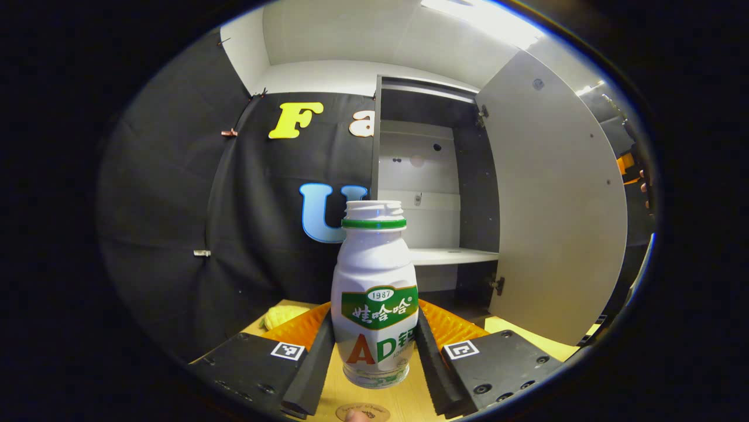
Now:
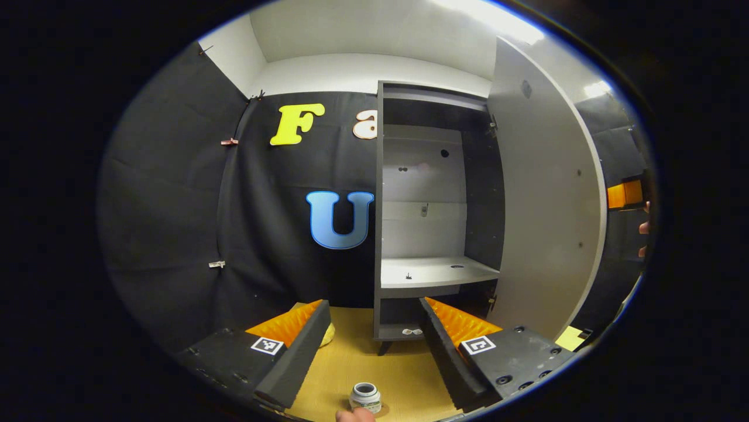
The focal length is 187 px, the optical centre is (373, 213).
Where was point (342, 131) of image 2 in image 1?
[338, 128]
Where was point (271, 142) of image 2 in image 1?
[270, 135]
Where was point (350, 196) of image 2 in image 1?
[343, 189]
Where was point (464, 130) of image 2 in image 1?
[456, 127]
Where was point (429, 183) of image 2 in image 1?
[422, 174]
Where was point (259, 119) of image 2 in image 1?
[260, 114]
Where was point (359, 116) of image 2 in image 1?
[356, 115]
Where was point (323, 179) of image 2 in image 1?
[318, 172]
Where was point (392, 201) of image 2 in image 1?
[387, 190]
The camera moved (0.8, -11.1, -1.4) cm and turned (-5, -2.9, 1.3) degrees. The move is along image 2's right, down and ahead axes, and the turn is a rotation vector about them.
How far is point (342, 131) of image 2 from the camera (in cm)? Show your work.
Match in image 1: (338, 128)
Lens distortion: too large to triangulate
Depth by eye ≈ 88.2 cm
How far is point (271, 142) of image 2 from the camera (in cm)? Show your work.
Match in image 1: (270, 135)
Lens distortion: too large to triangulate
Depth by eye ≈ 82.1 cm
